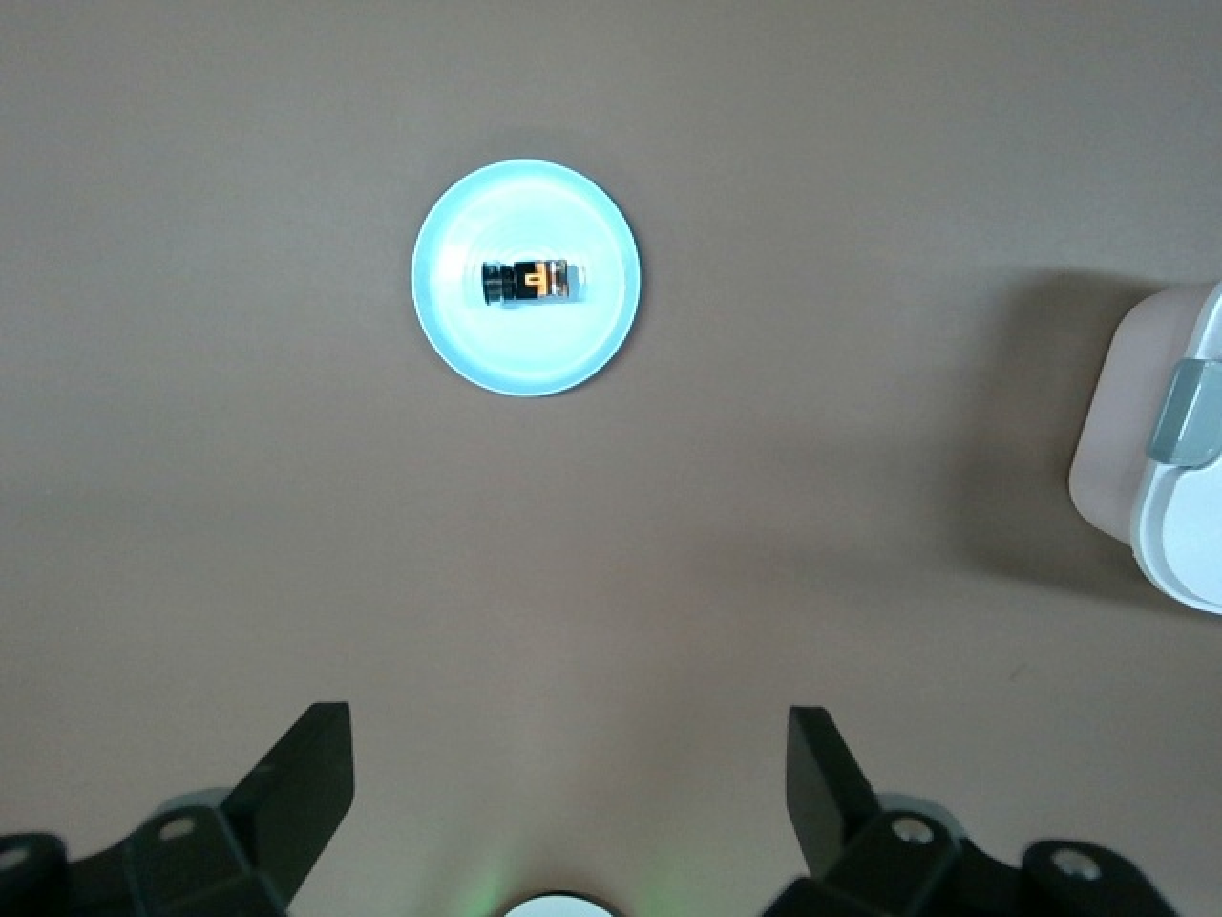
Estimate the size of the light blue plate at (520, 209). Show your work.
Physical size ≈ 18.4 cm
Edge pixels: (526, 161), (526, 394)
Size in the image = 394 − 161 = 233 px
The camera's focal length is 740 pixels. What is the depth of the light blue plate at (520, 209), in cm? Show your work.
Depth = focal length × physical size / size in the image = 740 × 18.4 / 233 = 58.4 cm
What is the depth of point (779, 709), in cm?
66.1
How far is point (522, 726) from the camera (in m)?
0.680
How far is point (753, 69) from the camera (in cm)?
57.0
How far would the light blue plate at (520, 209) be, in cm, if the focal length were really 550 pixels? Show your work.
Depth = focal length × physical size / size in the image = 550 × 18.4 / 233 = 43.4 cm
